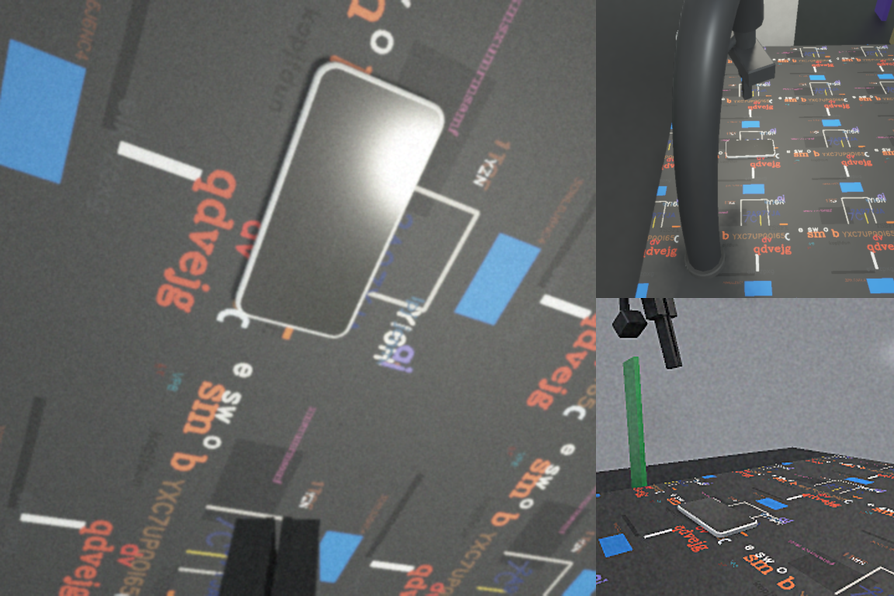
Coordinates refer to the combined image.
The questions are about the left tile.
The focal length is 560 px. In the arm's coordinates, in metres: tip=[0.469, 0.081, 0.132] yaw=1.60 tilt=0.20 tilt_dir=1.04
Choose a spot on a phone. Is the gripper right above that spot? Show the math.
Phone: at (337, 200)
Spot straight below the gripper: (248, 163)
Offset right in the image ≈ 0.044 m
Offset up in the image ≈ -0.019 m
Image right, in the arm's axes = (cos(yaw), sin(yaw)) = (cos(1.60), sin(1.60)) = (-0.029, 1.000)
Image up, in the arm's axes = (-sin(yaw), cos(yaw)) = (-1.000, -0.029)
Move = offset right × image right + offset up × image up = 0.044 × (-0.029, 1.000) + (-0.019) × (-1.000, -0.029) = (0.018, 0.045) m
New position = tip + move = (0.469, 0.081) + (0.018, 0.045) = (0.487, 0.126) m
Length of the move = √(0.018² + 0.045²) = 0.048 m
Lined up (within 0.02 m)? 0.048 ≥ 0.02, so no
